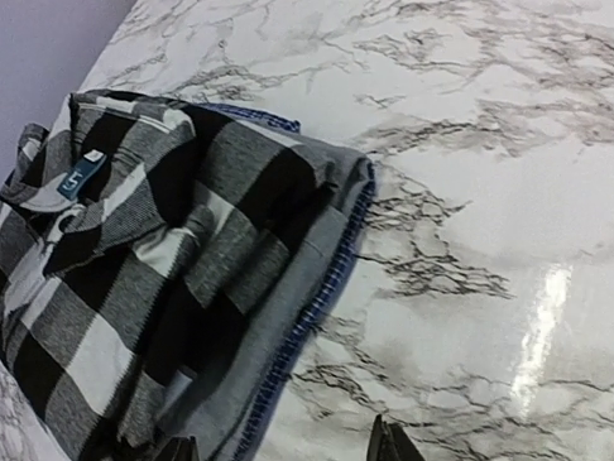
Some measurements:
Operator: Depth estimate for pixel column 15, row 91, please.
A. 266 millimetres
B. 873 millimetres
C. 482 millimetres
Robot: C.
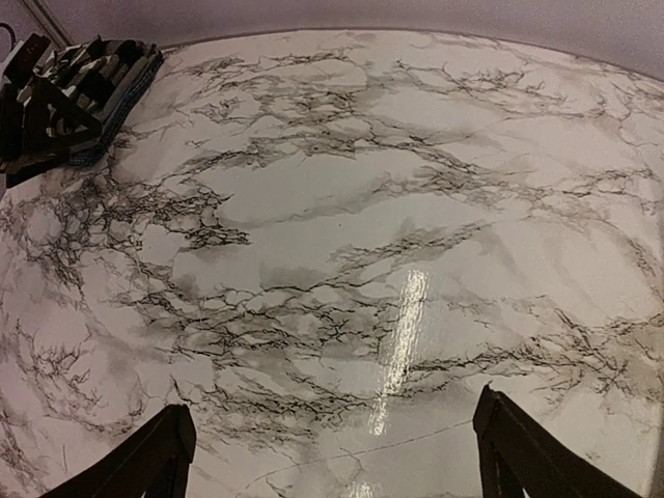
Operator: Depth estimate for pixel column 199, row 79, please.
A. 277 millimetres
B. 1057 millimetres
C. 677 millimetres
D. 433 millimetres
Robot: D.
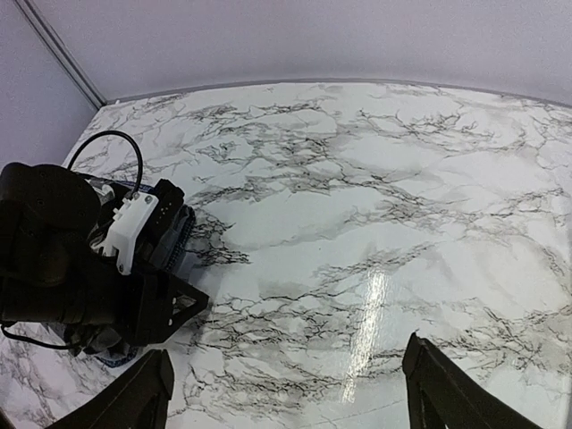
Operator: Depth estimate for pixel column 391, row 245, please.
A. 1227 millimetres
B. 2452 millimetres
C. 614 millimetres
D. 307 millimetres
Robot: D.
